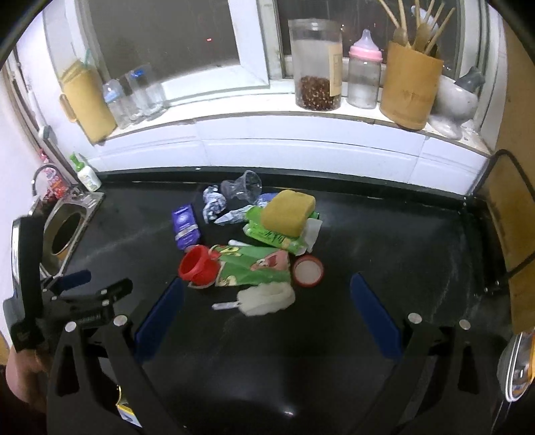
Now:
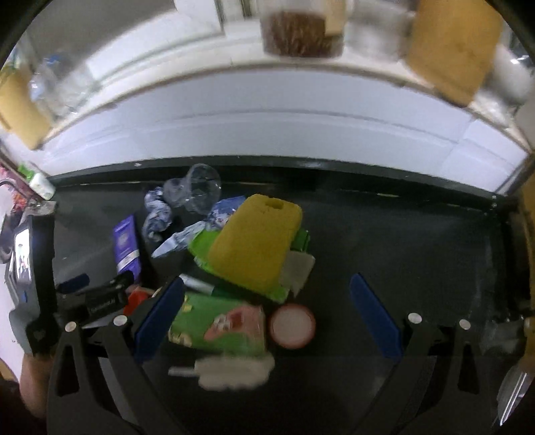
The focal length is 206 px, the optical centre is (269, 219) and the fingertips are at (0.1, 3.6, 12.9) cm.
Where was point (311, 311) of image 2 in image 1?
[321, 262]
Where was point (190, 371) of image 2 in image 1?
[231, 303]
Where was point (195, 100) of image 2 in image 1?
[253, 128]
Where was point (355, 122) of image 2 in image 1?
[348, 147]
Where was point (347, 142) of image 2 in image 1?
[344, 161]
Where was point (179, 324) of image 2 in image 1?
[229, 268]
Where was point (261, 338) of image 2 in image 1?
[288, 273]
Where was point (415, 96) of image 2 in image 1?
[383, 128]
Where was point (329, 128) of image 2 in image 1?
[332, 151]
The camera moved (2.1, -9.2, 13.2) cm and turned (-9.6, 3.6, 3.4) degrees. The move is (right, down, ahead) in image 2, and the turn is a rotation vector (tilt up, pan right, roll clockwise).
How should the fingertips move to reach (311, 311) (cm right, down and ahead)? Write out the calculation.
Match in image 1: (321, 262)
Lens distortion: too large to triangulate
Depth ~ 22.0 cm
Right of the camera ~ 5.0 cm
Down from the camera ~ 10.7 cm
From the fingertips = (right, down, depth) - fingertips = (5.0, 10.7, 22.0) - (0.1, 3.6, 12.9) = (4.9, 7.1, 9.1) cm
Is that point where the fingertips would close? no
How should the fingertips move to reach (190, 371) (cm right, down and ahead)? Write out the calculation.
Match in image 1: (231, 303)
Lens distortion: too large to triangulate
Depth ~ 18.1 cm
Right of the camera ~ -9.4 cm
Down from the camera ~ 18.0 cm
From the fingertips = (right, down, depth) - fingertips = (-9.4, 18.0, 18.1) - (0.1, 3.6, 12.9) = (-9.5, 14.4, 5.2) cm
Is that point where the fingertips would close? no
